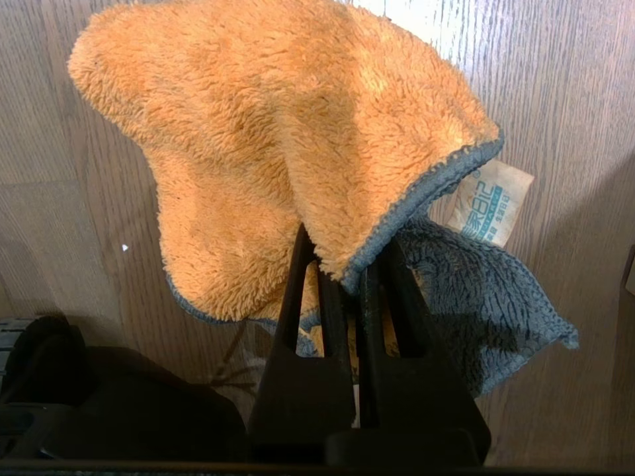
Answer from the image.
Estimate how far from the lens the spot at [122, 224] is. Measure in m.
Somewhere near 0.460 m.
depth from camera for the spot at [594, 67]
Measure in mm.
419 mm, roughly.
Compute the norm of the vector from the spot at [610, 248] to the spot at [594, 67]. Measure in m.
Somewhere around 0.211 m.
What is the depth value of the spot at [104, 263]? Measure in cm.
Around 47.7 cm.
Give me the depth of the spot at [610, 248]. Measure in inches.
19.8 in or so.
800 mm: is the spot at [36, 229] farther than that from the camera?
no
